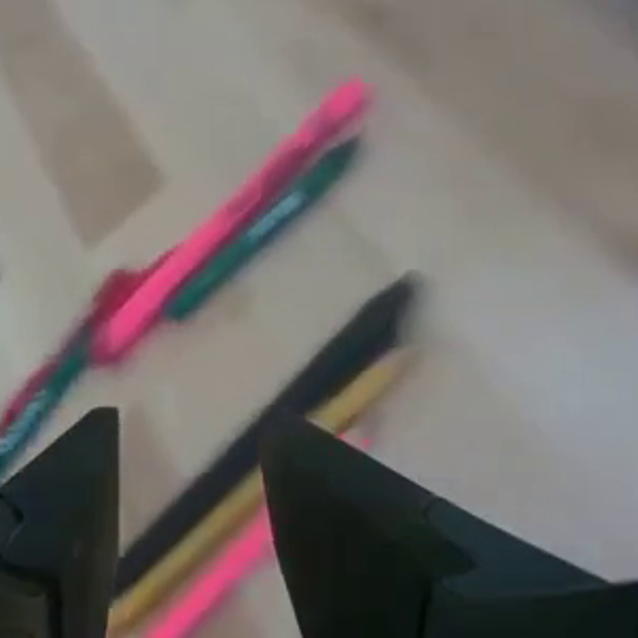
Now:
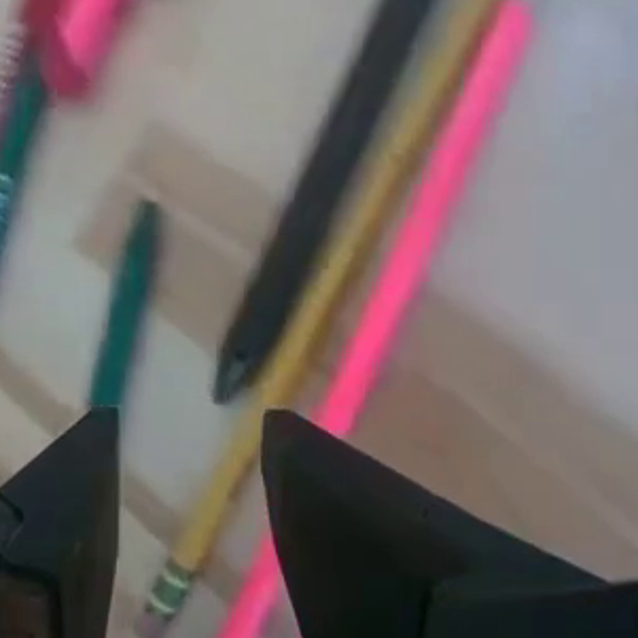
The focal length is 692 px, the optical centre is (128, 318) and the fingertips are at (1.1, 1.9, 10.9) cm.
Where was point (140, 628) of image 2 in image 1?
out of view
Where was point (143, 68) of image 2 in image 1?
[150, 363]
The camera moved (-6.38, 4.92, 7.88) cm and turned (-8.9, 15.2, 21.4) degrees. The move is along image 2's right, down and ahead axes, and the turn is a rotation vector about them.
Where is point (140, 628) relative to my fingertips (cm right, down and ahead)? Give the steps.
Match in image 1: out of view, so can't triangulate
Depth ≈ 16.7 cm
Right of the camera = (x − centre x) × depth / focal length = (140 − 128) × 16.7 / 692 = 0.3 cm
Down from the camera = (y − centre y) × depth / focal length = (628 − 318) × 16.7 / 692 = 7.5 cm
Offset = (right, down, depth) − fingertips = (0.3, 7.5, 16.7) − (1.1, 1.9, 10.9) = (-0.8, 5.6, 5.8) cm
Is that point where the fingertips would close? no
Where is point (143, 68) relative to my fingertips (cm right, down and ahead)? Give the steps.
Match in image 1: (150, 363)
Lens distortion: small
Corrected for the turn = (150, 363) rotated by (8.9, -15.2, -21.4) degrees = (-38, 280)
Parallax in y = 280 − 68 = 212 px
Pixels from centre = 280 − 318 = -38 px
Depth = (focal length × move down − pixels from centre × move ahead) / parallax = (692 × 4.92 − (-38) × 7.88) / 212 = (3404.64 − (-299.44)) / 212 = 3704.08 / 212 = 17.5 cm
Right of the camera = (x − centre x) × depth / focal length = (143 − 128) × 17.5 / 692 = 0.4 cm
Down from the camera = (y − centre y) × depth / focal length = (68 − 318) × 17.5 / 692 = -6.3 cm
Offset = (right, down, depth) − fingertips = (0.4, -6.3, 17.5) − (1.1, 1.9, 10.9) = (-0.7, -8.2, 6.6) cm
Is that point where the fingertips would close? no
